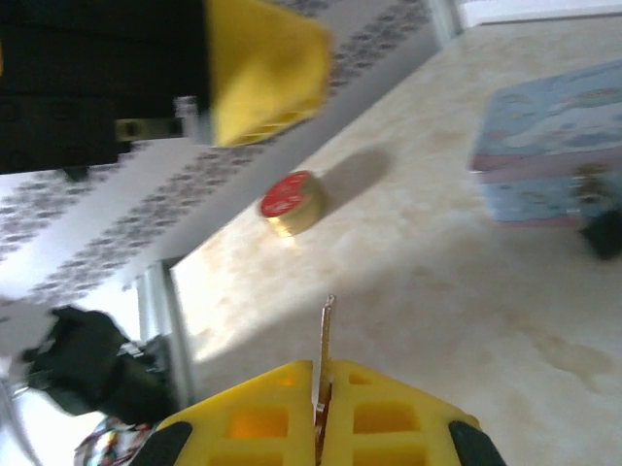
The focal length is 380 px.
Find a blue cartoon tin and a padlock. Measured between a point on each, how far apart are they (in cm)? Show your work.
Blue cartoon tin: at (554, 125), depth ≈ 31.7 cm
Padlock: at (599, 211), depth ≈ 30.2 cm
Difference across the image ≈ 7.7 cm
Depth difference = 31.7 - 30.2 = 1.5 cm
Distance = √(difference across the image² + depth difference²) = √(7.7² + 1.5²) = 7.8 cm
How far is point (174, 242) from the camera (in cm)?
71.1
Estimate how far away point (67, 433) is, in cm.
50.3
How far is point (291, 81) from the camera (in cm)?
12.2
